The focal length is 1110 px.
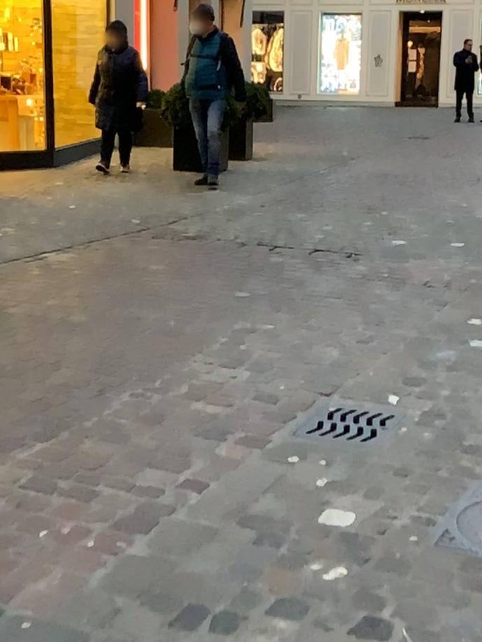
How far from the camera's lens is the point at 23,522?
3047 mm

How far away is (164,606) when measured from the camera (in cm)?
261

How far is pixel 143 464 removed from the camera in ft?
11.4

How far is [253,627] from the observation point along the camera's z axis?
251 centimetres

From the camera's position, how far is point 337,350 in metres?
4.78

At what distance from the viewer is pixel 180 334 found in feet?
16.2

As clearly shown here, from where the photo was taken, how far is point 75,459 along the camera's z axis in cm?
351

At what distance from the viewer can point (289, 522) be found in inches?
121
